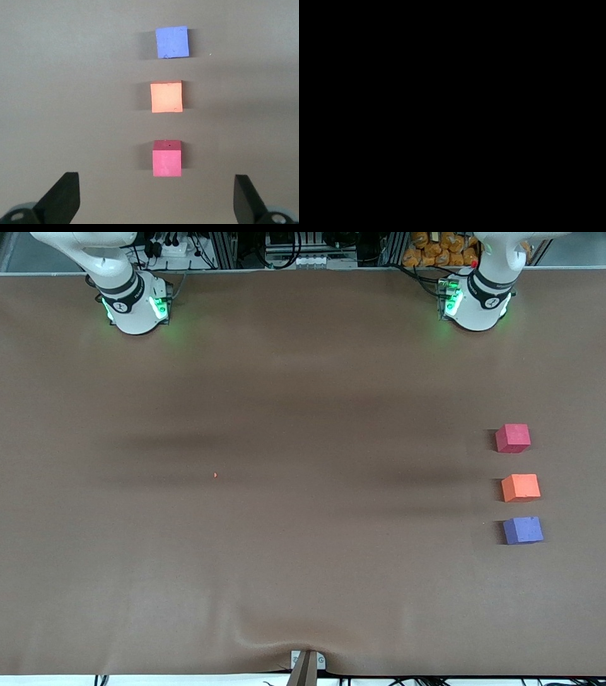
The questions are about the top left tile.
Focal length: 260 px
Estimate how far from the lens the orange block at (166, 97) is. (Unit: cm) Digits only. -> 53.1
Estimate how far from the lens the pinkish-red cube at (167, 159) is. (Unit: cm) Digits only. -> 55.5
Estimate how far from the lens the purple cube at (172, 42) is. (Unit: cm) Digits only. -> 51.8
Is the orange block at (166, 97) within 4.1 centimetres of the gripper's line of approach? Answer yes or no. -> Yes
Relative to the gripper's current aim, how far over and up or down is the purple cube at (172, 42) (cm)? -> 0.7 to the right / 12.4 up
